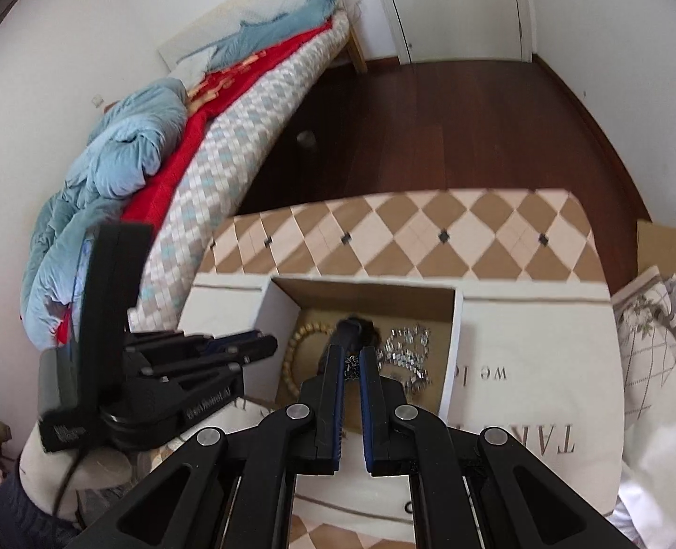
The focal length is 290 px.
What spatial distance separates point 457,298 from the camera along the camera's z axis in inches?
8.12

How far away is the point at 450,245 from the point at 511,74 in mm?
1714

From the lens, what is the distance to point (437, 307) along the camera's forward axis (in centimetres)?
24.6

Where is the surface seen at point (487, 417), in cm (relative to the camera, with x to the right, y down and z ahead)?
(13.1, 12.6, 20.9)

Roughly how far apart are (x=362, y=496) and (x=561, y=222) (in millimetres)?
368

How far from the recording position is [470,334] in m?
0.253

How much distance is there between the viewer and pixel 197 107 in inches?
38.36

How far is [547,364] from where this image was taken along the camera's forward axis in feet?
0.687

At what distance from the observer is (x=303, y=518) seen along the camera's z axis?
0.693 feet

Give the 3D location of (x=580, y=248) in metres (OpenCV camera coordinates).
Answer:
(0.274, -0.032, 0.245)

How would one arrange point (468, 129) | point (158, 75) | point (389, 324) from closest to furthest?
point (389, 324), point (468, 129), point (158, 75)

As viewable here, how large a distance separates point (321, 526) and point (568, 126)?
155.3 cm

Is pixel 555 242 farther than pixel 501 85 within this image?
No

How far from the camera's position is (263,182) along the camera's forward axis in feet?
4.286

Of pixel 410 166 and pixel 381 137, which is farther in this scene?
pixel 381 137

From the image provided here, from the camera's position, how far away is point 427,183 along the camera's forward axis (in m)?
0.960

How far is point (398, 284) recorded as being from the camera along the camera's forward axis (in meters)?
0.230

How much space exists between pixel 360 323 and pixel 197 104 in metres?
1.276

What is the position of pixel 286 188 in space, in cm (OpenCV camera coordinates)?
(-22.6, -37.4, 121.4)

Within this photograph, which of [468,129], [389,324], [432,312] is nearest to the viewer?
[432,312]

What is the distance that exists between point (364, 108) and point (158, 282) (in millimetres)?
1365

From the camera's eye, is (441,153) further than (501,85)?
No

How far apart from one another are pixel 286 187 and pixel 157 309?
89.5cm
